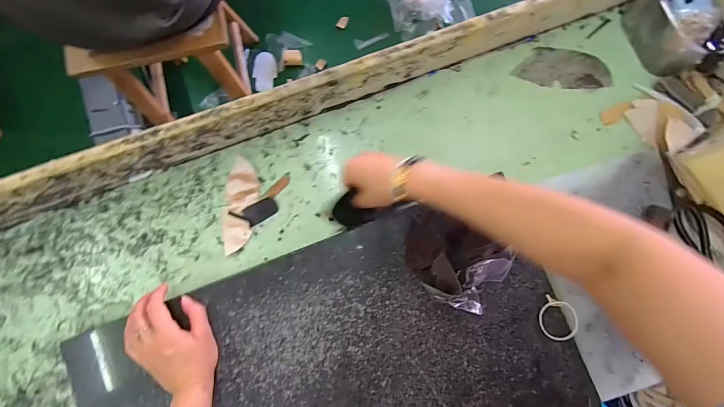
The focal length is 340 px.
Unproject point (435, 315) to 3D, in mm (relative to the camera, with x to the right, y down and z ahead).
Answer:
(97, 149, 454)

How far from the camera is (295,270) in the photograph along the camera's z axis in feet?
1.506

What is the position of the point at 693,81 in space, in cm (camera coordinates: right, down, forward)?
(47.4, -17.5, 48.8)

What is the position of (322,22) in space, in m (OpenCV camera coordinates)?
(-0.155, -0.718, 1.353)

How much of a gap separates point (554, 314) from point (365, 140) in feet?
1.160

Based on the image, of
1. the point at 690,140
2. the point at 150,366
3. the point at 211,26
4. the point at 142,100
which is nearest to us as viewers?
the point at 150,366

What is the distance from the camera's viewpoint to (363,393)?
0.444 metres

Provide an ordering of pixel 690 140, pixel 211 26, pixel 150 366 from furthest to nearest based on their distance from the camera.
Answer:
pixel 211 26 > pixel 690 140 > pixel 150 366

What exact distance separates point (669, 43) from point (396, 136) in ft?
1.319

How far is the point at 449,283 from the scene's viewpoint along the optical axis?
0.409m

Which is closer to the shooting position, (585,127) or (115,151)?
(115,151)

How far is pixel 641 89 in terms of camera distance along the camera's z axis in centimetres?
51.7

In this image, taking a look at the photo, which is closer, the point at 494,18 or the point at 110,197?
the point at 494,18

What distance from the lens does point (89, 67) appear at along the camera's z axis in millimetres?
788

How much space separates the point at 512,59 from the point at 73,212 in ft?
2.271

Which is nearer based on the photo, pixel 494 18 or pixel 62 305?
pixel 494 18

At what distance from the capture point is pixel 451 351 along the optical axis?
0.449 meters

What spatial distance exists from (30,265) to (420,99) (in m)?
0.616

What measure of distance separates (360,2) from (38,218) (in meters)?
1.249

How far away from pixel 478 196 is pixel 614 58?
39.2 cm

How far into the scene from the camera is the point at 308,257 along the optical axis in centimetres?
46.2

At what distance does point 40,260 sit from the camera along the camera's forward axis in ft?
1.610

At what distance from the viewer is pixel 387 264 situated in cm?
46.0
